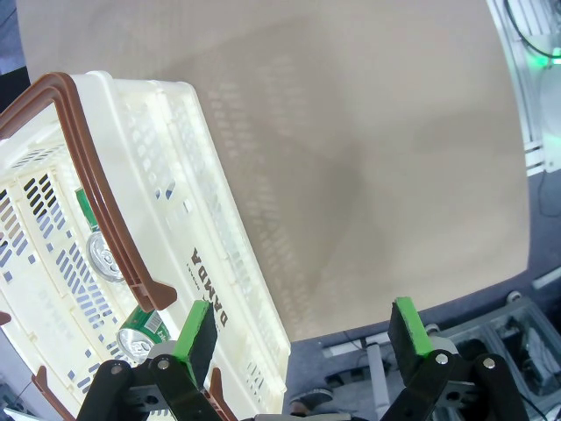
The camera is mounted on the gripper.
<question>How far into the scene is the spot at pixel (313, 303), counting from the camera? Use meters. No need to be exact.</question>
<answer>approx. 0.40 m</answer>
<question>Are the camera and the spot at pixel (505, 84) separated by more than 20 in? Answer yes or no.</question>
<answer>no</answer>
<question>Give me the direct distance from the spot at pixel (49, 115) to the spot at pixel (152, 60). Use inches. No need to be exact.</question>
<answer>approx. 7 in</answer>
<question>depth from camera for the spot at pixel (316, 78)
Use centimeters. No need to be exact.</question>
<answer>approx. 31 cm</answer>
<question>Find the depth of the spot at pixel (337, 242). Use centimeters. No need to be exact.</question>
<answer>approx. 37 cm</answer>
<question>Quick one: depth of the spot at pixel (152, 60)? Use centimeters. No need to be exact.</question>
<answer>approx. 31 cm</answer>
